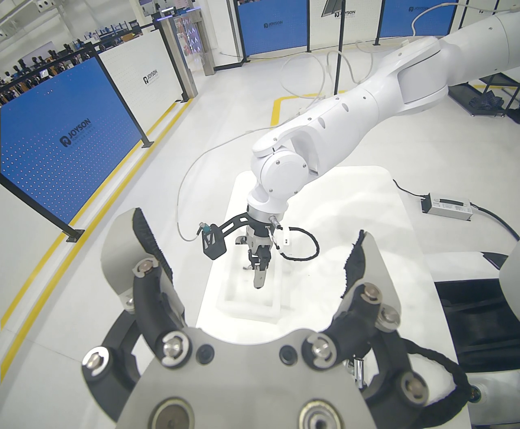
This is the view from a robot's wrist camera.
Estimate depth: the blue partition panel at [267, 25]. about 389.2 centimeters
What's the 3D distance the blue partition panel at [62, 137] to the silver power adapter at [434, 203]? about 296.0 centimeters
